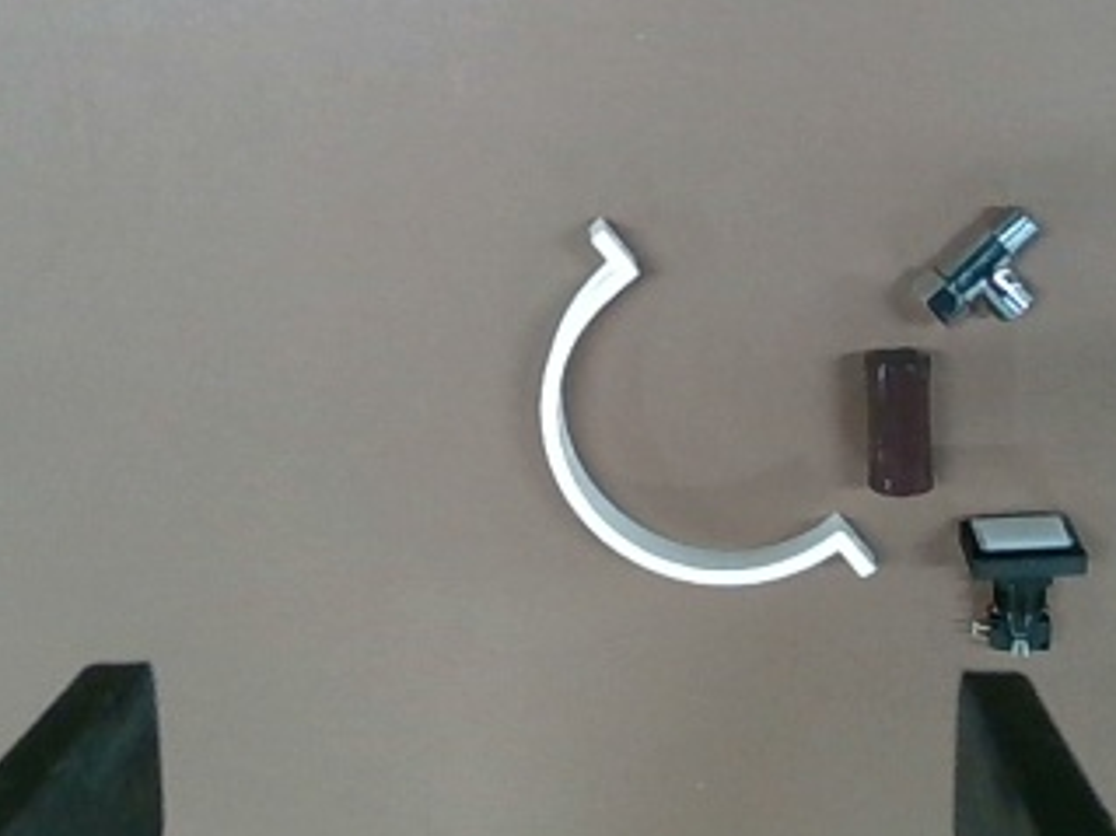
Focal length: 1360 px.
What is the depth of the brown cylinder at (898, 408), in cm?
60.9
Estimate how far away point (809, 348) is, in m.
0.615
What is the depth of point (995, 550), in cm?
59.8
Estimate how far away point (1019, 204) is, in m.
0.600
